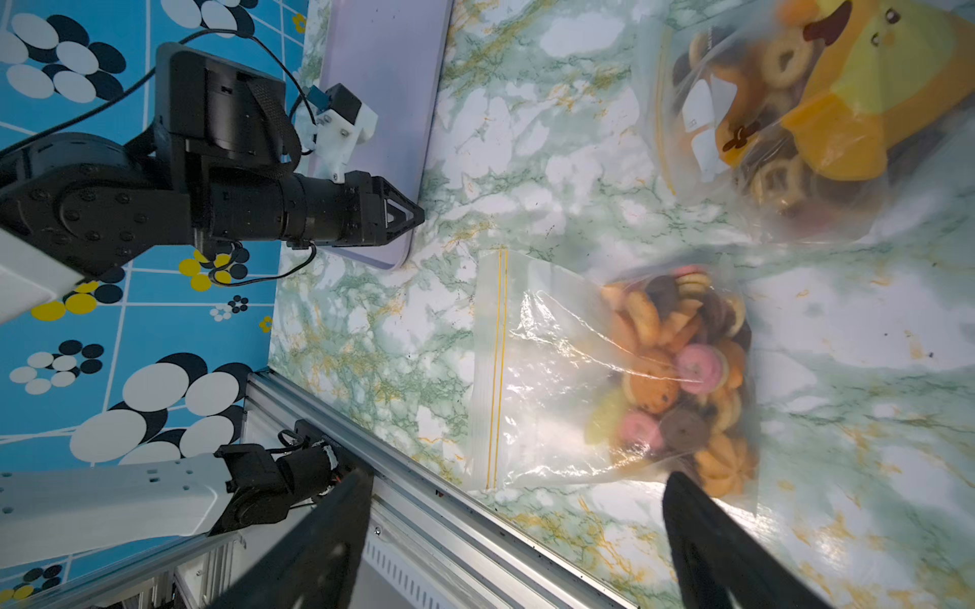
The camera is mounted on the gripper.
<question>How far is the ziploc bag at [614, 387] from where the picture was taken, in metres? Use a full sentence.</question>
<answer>Seen from the camera, the ziploc bag at [614, 387] lies at a depth of 0.291 meters.</answer>
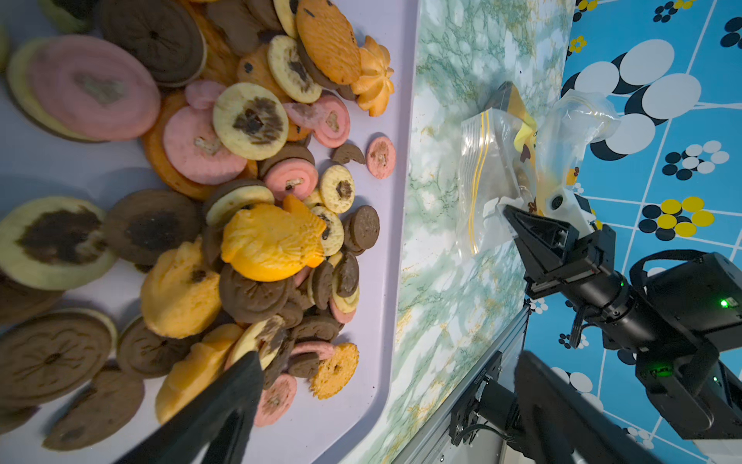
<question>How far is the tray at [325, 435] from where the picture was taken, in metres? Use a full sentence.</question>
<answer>Seen from the camera, the tray at [325, 435] lies at a depth of 0.227 meters.</answer>
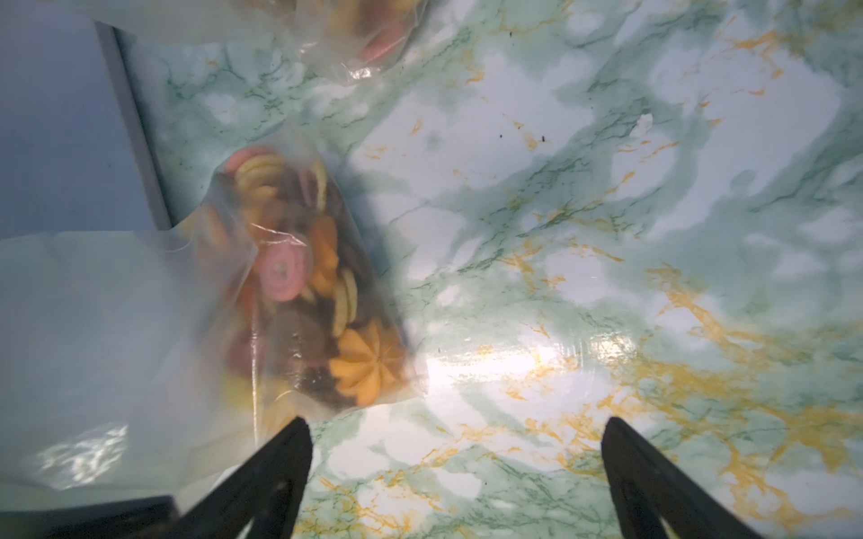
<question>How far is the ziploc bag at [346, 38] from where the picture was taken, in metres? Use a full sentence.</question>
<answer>Seen from the camera, the ziploc bag at [346, 38] lies at a depth of 0.163 meters.</answer>
